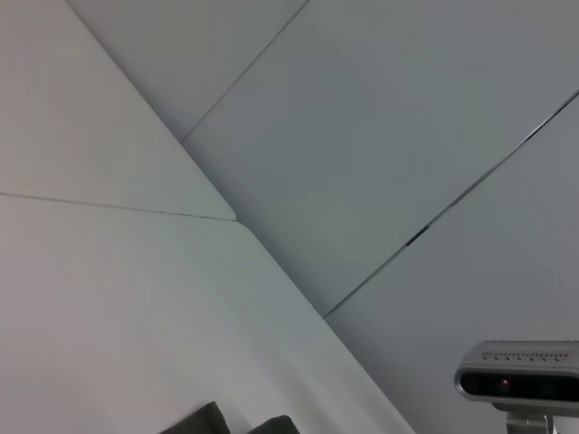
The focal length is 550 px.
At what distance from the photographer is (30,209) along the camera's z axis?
46.9cm

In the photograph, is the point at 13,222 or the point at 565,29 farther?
the point at 565,29

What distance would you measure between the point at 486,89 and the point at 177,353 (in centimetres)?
57.7

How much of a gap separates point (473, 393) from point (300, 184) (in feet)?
1.700

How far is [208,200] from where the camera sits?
829mm

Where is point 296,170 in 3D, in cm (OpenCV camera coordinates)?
(2.1, -8.1, 88.8)

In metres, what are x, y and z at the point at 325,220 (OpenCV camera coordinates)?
(0.066, -0.001, 0.870)

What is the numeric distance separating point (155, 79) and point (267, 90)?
0.216 m

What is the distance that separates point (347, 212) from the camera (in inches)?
33.76

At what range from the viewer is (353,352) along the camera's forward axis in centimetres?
84.8

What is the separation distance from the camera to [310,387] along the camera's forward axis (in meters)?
0.624

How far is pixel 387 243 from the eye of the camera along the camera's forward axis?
835mm

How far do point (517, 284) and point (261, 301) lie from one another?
0.361 m

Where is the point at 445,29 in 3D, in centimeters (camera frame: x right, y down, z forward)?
(23.6, -28.0, 81.1)

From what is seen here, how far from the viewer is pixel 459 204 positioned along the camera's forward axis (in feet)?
2.625

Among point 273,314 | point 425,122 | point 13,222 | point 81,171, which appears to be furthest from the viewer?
point 425,122

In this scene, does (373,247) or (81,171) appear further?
(373,247)

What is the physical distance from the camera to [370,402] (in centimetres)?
72.5

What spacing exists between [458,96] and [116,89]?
20.68 inches

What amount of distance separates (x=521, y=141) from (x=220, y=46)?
1.649 ft

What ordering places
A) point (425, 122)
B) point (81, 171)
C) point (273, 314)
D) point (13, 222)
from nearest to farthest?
point (13, 222) → point (81, 171) → point (273, 314) → point (425, 122)

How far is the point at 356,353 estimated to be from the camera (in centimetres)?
84.7

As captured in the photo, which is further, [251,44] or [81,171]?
[251,44]
